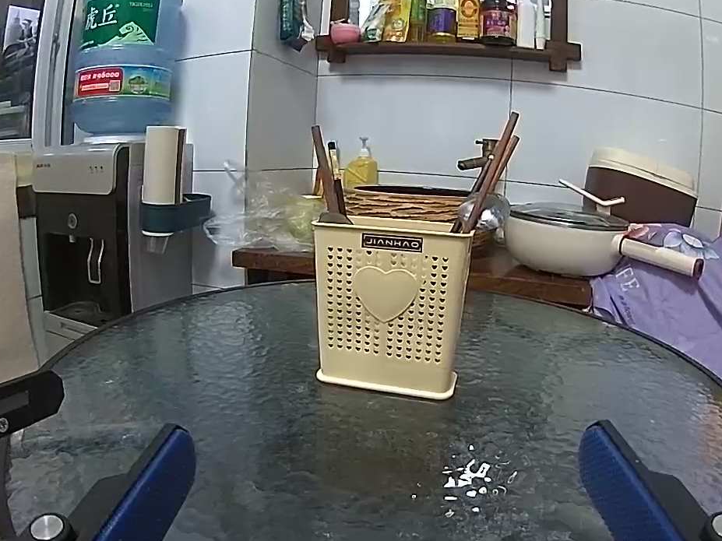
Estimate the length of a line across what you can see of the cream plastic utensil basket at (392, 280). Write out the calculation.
Physical size ~ 13.3 cm
Opposite edges: (317, 296), (461, 313)
Size in pixels = sqrt((461 - 317)**2 + (313 - 296)**2) = 145 px
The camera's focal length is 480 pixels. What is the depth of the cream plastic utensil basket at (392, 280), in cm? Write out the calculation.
Depth = focal length * physical size / size in pixels = 480 * 13.3 / 145 = 44.0 cm
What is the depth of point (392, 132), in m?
1.389
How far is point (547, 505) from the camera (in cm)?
29.0
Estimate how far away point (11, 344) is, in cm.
93.1
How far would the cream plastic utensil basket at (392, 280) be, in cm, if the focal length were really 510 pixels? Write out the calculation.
Depth = focal length * physical size / size in pixels = 510 * 13.3 / 145 = 46.8 cm
